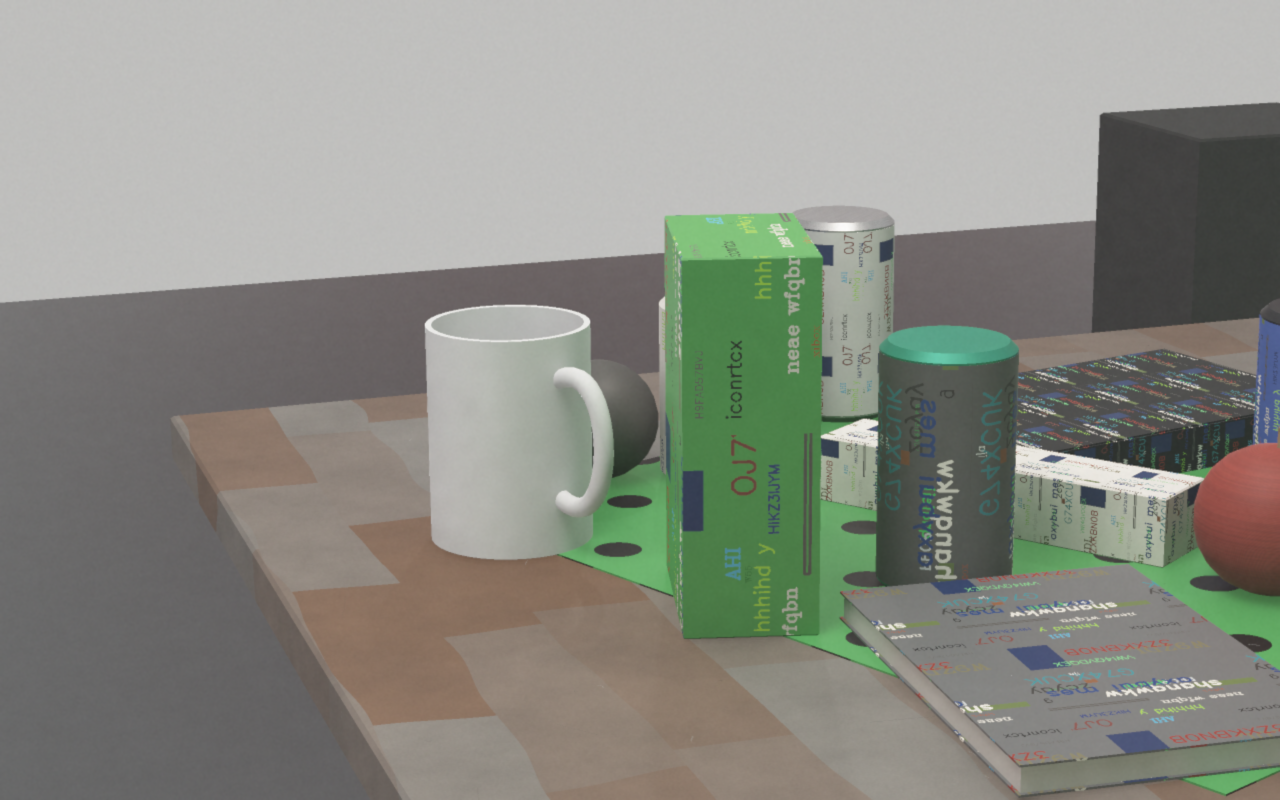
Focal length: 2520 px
From the mug located at (514, 431) to the box located at (743, 424) it is 0.5 ft.
From the viewpoint of this photo, the box located at (743, 424) is 3.7 ft away.
Relative to the camera, the can located at (946, 455) sits at a depth of 3.9 ft.
Of the spot at (1195, 467) and the spot at (1193, 631), the camera is farther from the spot at (1195, 467).
